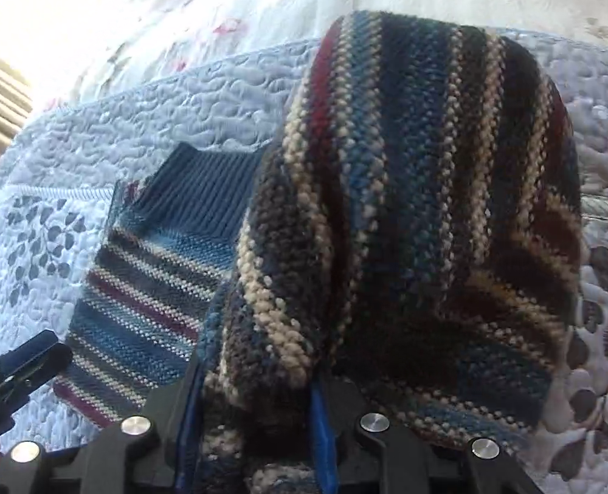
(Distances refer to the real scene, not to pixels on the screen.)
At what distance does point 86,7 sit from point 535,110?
6.125 feet

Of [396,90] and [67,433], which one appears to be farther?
[67,433]

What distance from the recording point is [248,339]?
0.296 ft

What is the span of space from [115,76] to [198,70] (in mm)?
178

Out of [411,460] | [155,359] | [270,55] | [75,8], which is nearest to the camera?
[411,460]

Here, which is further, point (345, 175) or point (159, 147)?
point (159, 147)

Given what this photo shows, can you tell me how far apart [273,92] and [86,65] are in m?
0.400

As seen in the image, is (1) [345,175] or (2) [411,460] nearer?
(2) [411,460]

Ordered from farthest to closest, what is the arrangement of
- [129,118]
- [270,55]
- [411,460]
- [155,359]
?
[129,118] → [270,55] → [155,359] → [411,460]

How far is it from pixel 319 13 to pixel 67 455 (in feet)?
1.319

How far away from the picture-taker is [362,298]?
3.83 inches

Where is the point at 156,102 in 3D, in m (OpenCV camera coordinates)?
(-0.170, -0.174, 0.396)

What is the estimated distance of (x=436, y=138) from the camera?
94 millimetres

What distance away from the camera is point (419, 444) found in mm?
69

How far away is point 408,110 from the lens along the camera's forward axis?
94 millimetres

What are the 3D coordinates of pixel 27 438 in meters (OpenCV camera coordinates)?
(-0.308, 0.221, 0.297)

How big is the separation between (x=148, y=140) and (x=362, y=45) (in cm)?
35.0

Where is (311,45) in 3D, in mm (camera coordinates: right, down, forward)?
(13, -193, 322)

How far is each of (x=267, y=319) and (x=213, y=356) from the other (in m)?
0.025

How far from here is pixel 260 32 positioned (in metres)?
0.357

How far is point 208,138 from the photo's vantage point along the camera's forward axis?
345 mm

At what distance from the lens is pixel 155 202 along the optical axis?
0.310 metres

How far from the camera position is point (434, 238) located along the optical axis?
9.4 cm
